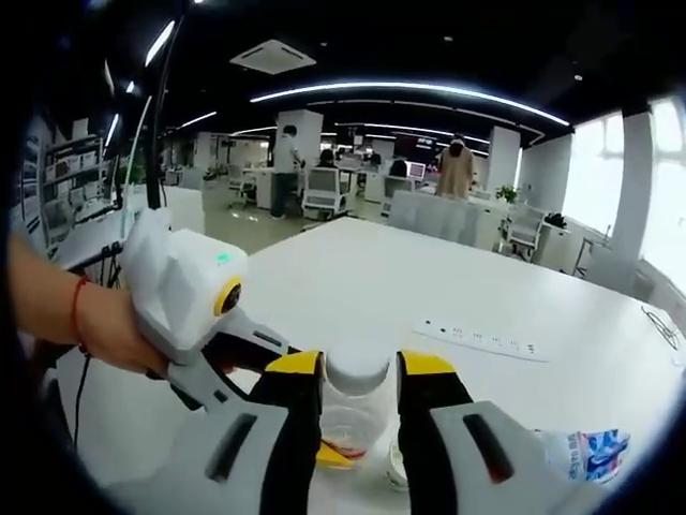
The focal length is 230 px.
distance from the point at <211, 190> to the point at <288, 68> (feet)?
Answer:
10.2
In this picture, how far from the camera is the point at <423, 136> (feet)?
Answer:
9.5
Which of the two, the point at <549, 267> or the point at <211, 190>, is further from the camera?
Answer:
point at <211, 190>
If you measured straight from the point at <407, 248> to the point at <549, 267> with a ruler, what would you get (feet)?
Answer:
9.6
In this picture, how far from the camera is the point at <407, 248> (feet)?
Answer:
2.5
So is the point at <238, 179> further from the camera than 7.7 feet, would you say? (yes/no)
Answer:
yes
How far is the point at <238, 179> away from the point at <543, 296> (feet)?
Answer:
16.4
